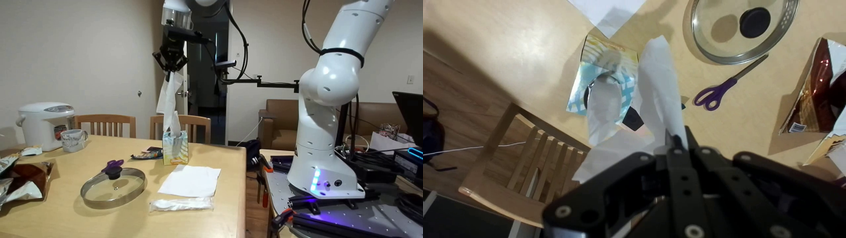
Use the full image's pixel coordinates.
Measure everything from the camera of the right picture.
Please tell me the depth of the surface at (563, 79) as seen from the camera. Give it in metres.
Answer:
I'd say 0.568 metres.
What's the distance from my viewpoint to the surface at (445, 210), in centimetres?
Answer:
Around 203.6 centimetres.
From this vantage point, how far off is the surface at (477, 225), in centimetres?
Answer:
Roughly 207.5 centimetres.
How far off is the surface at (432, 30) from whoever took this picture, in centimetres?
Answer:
I'd say 48.0 centimetres.
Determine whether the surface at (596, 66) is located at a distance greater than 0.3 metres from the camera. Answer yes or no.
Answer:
yes
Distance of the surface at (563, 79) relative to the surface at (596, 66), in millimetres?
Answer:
I'd say 186 millimetres.
